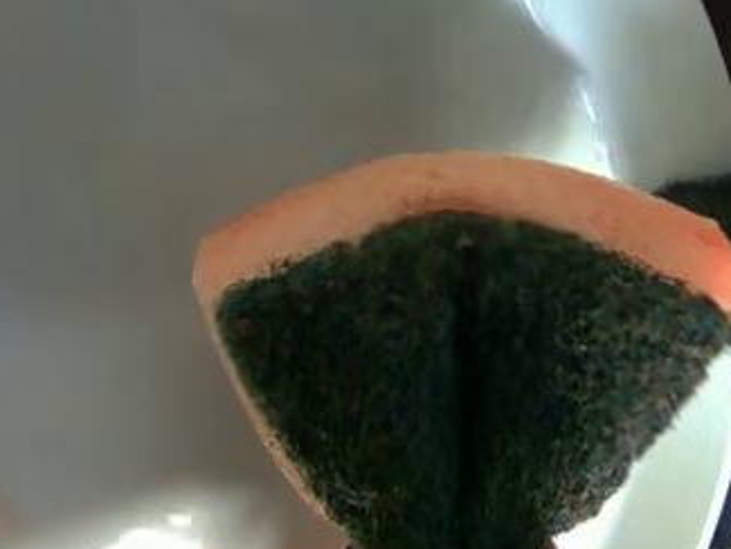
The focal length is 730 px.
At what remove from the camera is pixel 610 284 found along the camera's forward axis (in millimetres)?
66

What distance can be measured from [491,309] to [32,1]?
2.24 inches

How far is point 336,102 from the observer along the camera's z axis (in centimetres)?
9.5

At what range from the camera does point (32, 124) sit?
81mm

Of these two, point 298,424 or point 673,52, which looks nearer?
point 298,424

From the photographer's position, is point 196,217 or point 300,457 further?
point 196,217

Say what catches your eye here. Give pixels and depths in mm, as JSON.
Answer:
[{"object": "plate", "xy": [61, 169], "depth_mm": 83}]

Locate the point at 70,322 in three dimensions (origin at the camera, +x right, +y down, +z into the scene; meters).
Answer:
(-0.033, 0.005, 0.088)

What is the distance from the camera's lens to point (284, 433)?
0.231ft

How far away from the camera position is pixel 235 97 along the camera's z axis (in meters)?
0.089

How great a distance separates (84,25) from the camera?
0.081 m

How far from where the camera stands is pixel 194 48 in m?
0.086

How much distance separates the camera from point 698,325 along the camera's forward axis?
0.067 metres

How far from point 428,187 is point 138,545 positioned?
61 millimetres

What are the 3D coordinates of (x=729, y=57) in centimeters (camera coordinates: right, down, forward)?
(6.8, -4.0, 12.8)

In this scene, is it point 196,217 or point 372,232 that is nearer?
point 372,232
